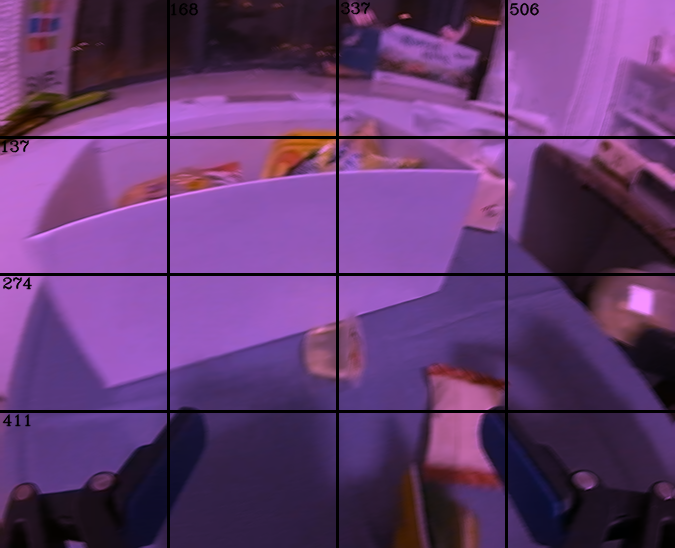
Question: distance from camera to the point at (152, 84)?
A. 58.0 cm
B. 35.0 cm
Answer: A

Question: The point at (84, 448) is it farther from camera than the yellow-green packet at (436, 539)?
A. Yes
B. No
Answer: A

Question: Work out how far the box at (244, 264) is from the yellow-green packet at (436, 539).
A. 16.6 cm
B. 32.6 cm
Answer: A

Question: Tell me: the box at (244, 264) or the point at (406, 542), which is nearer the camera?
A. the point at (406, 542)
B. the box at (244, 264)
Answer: A

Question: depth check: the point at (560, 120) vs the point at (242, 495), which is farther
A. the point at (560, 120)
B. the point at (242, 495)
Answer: A

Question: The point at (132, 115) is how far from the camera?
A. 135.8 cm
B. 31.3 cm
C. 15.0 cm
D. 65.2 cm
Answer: B

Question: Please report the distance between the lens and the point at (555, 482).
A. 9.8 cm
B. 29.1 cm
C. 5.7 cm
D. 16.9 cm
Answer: C

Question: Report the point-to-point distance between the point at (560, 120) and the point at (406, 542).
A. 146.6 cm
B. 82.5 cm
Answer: B

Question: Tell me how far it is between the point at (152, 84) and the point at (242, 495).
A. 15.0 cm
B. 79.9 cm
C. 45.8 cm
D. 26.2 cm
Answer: B

